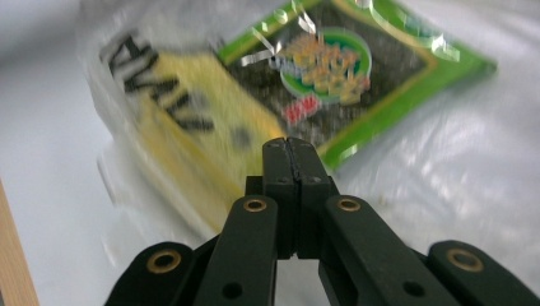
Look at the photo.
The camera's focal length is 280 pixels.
* **the packet at x=331, y=70 camera range (inches):** 6.1
* **pixel x=238, y=230 depth estimate (inches):** 2.5
* **camera range to pixel x=205, y=208 (inches):** 5.5
* **estimated depth of pixel x=498, y=19 (inches):** 6.7
* **more remote of pixel x=502, y=242 and pixel x=35, y=157:** pixel x=35, y=157
* **d(the packet at x=331, y=70, pixel x=237, y=190) (inches):** 3.3
* **3D distance between pixel x=498, y=19 and pixel x=35, y=157 (inches):** 12.7
* **pixel x=237, y=190 distance from lens (inches):** 5.2
